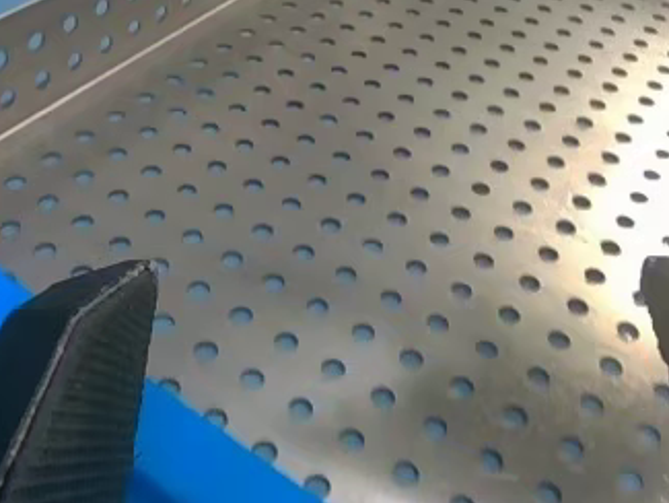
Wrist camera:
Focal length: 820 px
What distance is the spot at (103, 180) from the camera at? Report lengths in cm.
Approximately 26.2 centimeters

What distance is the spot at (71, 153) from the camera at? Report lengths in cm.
Approximately 27.1 centimeters

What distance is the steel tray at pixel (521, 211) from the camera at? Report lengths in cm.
Approximately 26.9 centimeters

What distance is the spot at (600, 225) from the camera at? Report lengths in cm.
Approximately 26.4 centimeters

